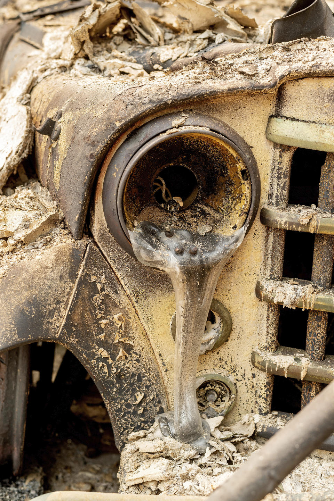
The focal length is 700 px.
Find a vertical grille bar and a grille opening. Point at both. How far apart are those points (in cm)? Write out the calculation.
Vertical grille bar: pixel (273, 260), depth ≈ 93.5 cm
Grille opening: pixel (305, 176), depth ≈ 102.9 cm
Offset across the image ≈ 13.8 cm
Depth offset = 102.9 - 93.5 = 9.4 cm
Straight-line distance = √(offset across the image² + depth offset²) = √(13.8² + 9.4²) = 16.7 cm
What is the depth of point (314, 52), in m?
0.866
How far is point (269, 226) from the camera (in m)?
0.925
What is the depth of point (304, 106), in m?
0.882
